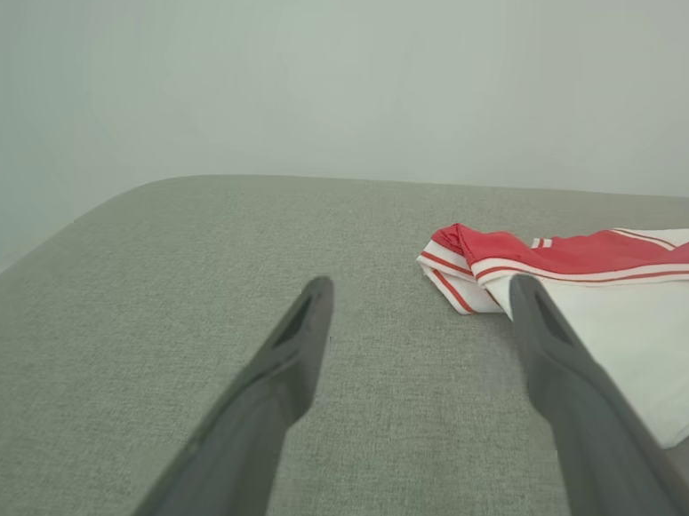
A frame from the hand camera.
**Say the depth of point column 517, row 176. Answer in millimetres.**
Around 646 mm.

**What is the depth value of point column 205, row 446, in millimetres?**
Around 69 mm.

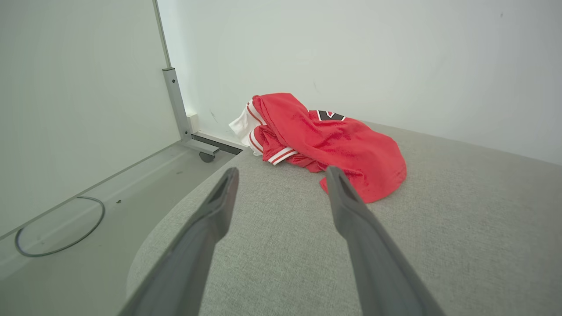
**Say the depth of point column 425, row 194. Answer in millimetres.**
Around 282 mm.

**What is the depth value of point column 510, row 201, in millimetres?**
Around 268 mm.

